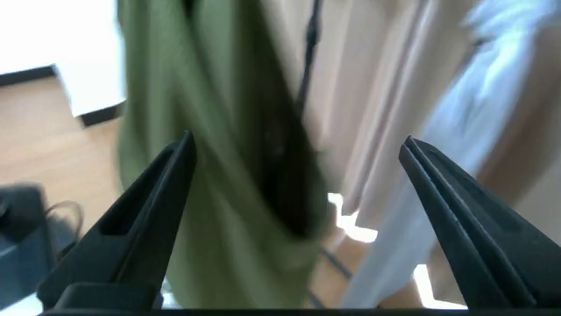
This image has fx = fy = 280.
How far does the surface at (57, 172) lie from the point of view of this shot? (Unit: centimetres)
152.2 centimetres
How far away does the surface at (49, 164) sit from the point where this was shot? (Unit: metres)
1.562 metres
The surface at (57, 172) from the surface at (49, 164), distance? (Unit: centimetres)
9.5 centimetres
